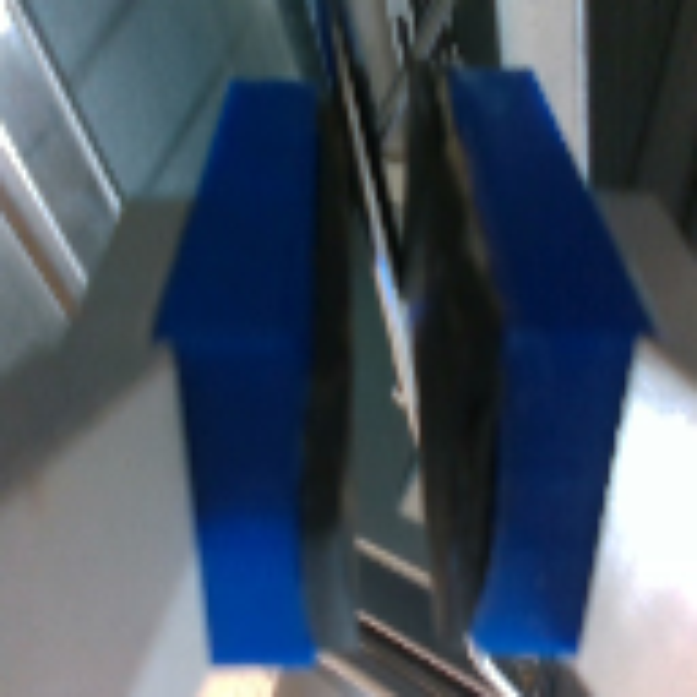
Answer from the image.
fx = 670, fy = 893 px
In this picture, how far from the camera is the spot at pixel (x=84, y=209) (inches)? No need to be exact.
Around 5 in.
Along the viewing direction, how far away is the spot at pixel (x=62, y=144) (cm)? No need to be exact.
Roughly 12 cm.
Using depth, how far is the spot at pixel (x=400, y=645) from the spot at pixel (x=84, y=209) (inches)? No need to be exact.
About 4 in.
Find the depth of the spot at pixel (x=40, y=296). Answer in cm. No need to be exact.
About 12 cm from the camera.
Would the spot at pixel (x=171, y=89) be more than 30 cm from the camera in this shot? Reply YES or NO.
NO
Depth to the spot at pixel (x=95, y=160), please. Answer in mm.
That's 124 mm.
